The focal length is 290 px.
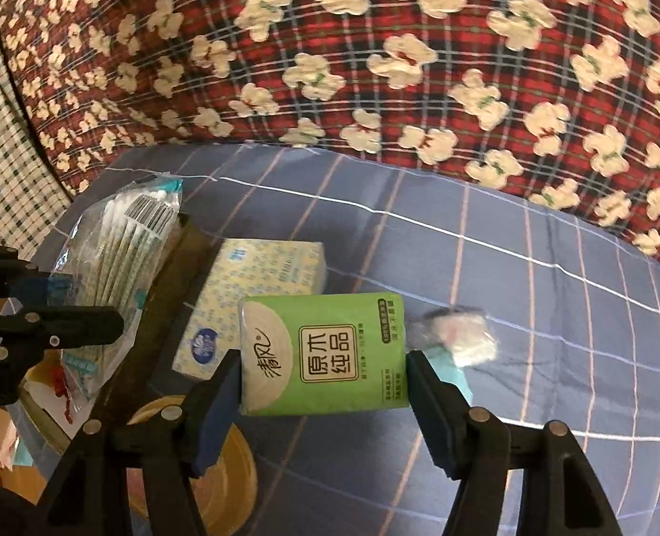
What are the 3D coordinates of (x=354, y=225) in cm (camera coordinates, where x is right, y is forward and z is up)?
(2.7, 32.5, 4.8)

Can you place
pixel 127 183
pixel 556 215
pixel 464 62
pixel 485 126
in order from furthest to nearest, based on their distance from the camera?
pixel 127 183, pixel 556 215, pixel 485 126, pixel 464 62

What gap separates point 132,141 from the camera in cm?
54.1

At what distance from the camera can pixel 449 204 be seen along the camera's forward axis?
13.28 inches

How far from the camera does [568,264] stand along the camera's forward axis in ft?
0.896

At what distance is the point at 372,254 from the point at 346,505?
236mm

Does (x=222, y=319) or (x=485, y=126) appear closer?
(x=222, y=319)

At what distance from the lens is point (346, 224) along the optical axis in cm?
32.6

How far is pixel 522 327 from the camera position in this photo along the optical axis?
9.32 inches

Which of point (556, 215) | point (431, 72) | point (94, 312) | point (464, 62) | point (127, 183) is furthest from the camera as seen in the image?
point (127, 183)

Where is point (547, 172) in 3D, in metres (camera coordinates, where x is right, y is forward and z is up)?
(0.291, 0.297, 0.131)

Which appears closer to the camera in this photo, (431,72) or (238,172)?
(431,72)

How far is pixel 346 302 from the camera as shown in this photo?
11.7 cm

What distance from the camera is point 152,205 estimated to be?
0.118 metres

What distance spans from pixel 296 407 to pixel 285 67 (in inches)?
14.46

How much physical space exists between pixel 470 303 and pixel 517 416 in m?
0.118

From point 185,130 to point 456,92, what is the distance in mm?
452

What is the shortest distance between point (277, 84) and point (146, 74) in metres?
0.249

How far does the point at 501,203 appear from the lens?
1.100ft

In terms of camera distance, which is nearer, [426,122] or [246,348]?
[246,348]

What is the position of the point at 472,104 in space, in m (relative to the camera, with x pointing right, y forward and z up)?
(0.170, 0.277, 0.195)

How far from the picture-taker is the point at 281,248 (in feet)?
0.788

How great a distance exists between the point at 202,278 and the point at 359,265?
0.554 feet
